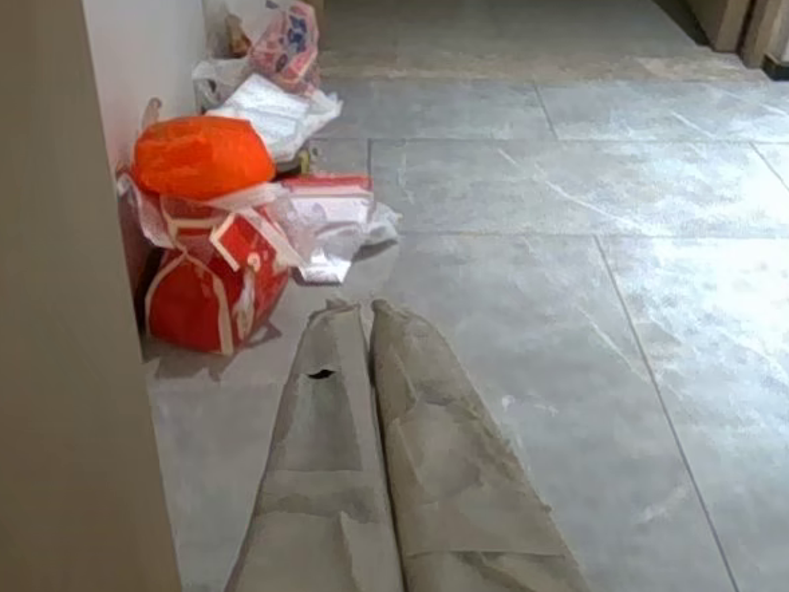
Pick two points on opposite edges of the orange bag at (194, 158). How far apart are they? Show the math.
True size ≈ 18.6 cm
Endpoints: (134, 158), (269, 158)
Size in pixels = 269 - 134 = 135 px
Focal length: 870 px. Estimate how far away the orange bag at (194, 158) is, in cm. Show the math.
Distance = focal length · true size / size in pixels = 870 · 18.6 / 135 = 119.9 cm
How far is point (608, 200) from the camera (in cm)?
164.2
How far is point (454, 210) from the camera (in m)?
1.63
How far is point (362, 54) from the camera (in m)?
2.33
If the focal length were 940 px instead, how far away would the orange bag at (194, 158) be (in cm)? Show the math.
Distance = focal length · true size / size in pixels = 940 · 18.6 / 135 = 129.5 cm
